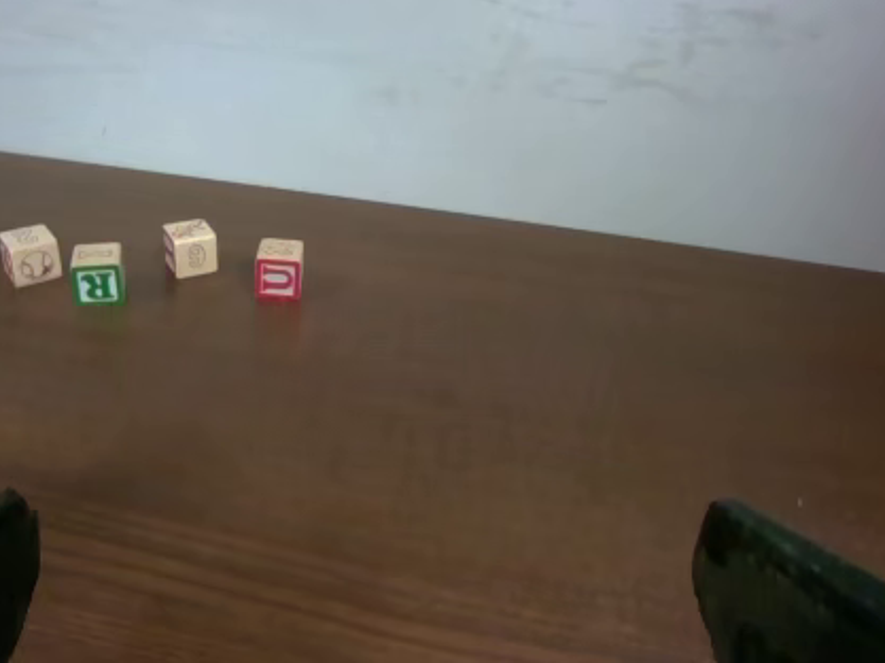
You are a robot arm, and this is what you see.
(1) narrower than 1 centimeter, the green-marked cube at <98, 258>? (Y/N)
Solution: N
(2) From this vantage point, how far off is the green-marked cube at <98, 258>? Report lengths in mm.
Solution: 445 millimeters
